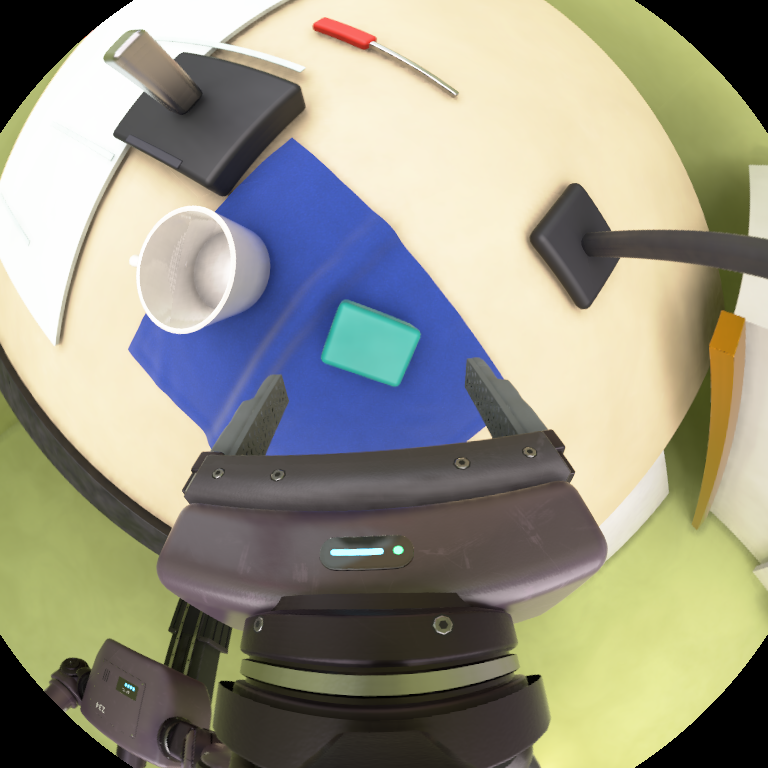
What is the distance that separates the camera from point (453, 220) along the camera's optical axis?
0.254 metres

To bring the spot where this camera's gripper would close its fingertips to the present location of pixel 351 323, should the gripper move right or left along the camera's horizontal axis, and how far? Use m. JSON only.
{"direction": "left", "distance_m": 0.023}

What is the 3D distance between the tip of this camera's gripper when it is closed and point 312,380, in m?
0.153

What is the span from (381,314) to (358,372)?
0.187 ft

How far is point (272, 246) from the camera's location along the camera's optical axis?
0.242 m

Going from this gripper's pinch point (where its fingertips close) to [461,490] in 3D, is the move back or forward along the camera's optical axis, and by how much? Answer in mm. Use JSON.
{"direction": "back", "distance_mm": 102}

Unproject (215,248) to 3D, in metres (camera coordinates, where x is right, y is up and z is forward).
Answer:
(-0.176, 0.141, 0.227)

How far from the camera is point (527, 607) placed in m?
0.043

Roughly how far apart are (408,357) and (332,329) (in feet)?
0.242

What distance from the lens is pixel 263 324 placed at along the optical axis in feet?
0.885

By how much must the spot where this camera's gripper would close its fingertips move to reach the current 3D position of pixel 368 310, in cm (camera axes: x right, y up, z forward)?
(-0.8, 6.3, 7.4)

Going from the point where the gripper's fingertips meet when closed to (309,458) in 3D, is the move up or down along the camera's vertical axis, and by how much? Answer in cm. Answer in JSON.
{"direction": "down", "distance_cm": 2.4}

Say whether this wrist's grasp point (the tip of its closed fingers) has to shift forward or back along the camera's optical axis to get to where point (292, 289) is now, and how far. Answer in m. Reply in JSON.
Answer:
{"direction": "forward", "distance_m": 0.097}

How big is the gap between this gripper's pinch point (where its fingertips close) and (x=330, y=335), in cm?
9.5

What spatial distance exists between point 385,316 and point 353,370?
0.057m

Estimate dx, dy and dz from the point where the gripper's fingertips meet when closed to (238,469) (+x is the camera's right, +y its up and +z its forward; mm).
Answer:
(-38, -28, -92)

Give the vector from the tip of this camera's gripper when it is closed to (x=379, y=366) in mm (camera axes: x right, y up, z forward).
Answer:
(2, 14, 89)

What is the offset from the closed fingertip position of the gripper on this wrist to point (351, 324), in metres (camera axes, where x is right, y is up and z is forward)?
(-0.023, 0.050, 0.073)

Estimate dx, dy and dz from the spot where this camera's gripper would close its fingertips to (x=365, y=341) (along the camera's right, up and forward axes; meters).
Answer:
(-0.011, 0.036, 0.079)

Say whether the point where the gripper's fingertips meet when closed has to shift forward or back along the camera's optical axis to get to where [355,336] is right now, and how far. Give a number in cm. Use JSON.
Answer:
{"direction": "forward", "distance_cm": 7.7}
